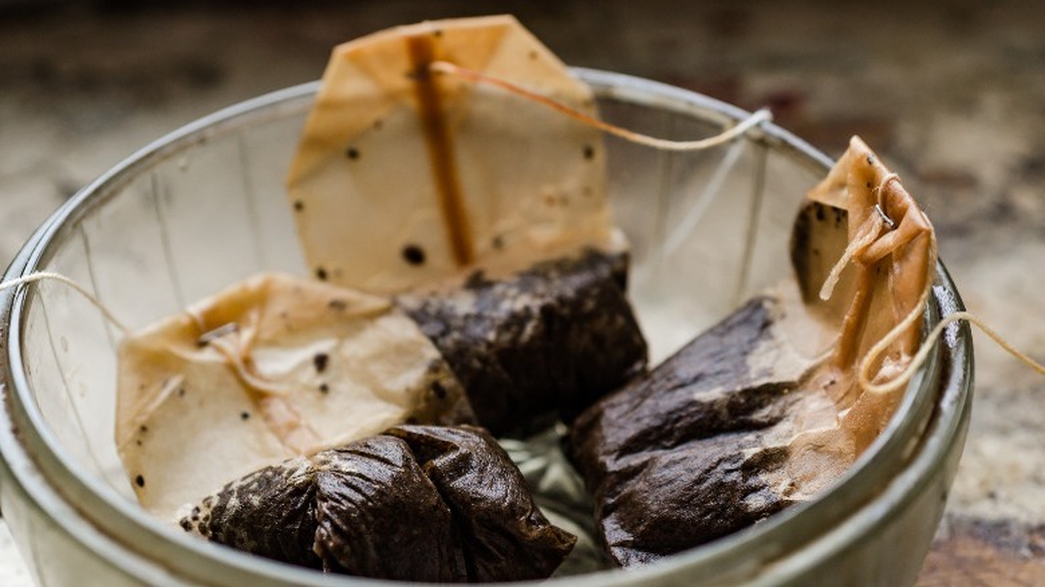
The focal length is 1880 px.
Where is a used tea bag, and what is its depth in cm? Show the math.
Pixel: (767, 379)
Endpoints: (610, 552), (923, 215)
Span in pixels = √((923 − 610)² + (552 − 215)²) = 460 px
Physical span ≈ 5.7 cm
Distance from the camera = focal length × physical span / span in pixels = 1880 × 5.7 / 460 = 23.3 cm
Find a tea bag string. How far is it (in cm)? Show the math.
Pixel: (603, 123)
Endpoints: (429, 67), (772, 118)
Span in pixels = √((772 − 429)² + (118 − 67)²) = 347 px
Physical span ≈ 4.9 cm
Distance from the camera = focal length × physical span / span in pixels = 1880 × 4.9 / 347 = 26.5 cm
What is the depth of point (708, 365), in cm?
24.7
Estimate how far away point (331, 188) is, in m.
0.273
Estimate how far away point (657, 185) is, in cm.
29.6
